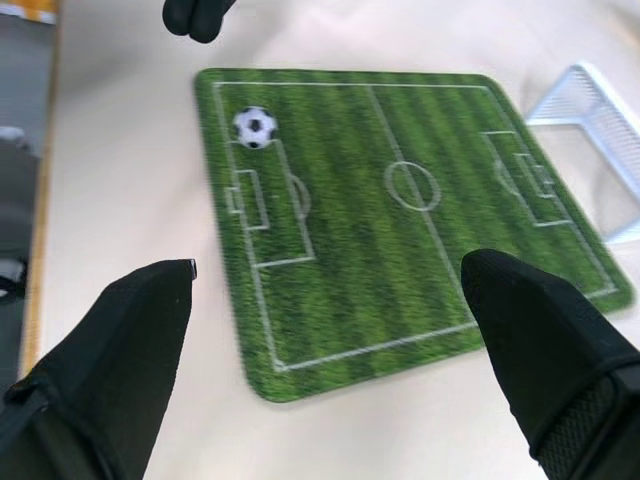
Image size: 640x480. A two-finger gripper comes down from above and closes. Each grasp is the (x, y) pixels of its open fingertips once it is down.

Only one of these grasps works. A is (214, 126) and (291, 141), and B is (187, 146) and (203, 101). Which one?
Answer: A

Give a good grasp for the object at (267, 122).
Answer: [[243, 181], [262, 101]]

